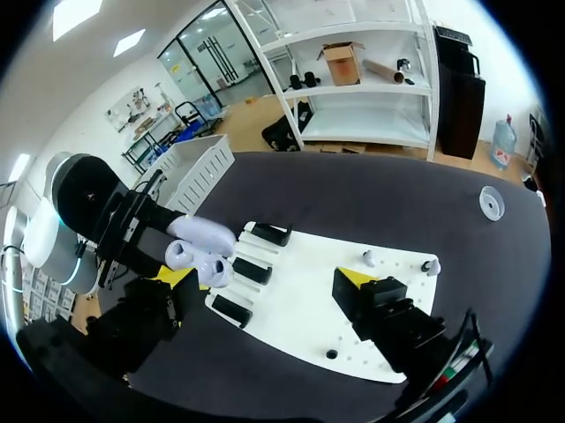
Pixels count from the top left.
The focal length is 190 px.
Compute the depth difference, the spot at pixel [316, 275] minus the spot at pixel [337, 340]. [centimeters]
6.0 cm
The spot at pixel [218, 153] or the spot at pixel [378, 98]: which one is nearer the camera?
The spot at pixel [218, 153]
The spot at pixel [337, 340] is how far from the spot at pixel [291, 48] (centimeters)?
187.1 cm
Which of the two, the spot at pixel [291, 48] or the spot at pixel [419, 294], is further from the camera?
The spot at pixel [291, 48]
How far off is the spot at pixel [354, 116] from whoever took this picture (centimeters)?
141.4 cm
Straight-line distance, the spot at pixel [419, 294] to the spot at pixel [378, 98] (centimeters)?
174.6 cm
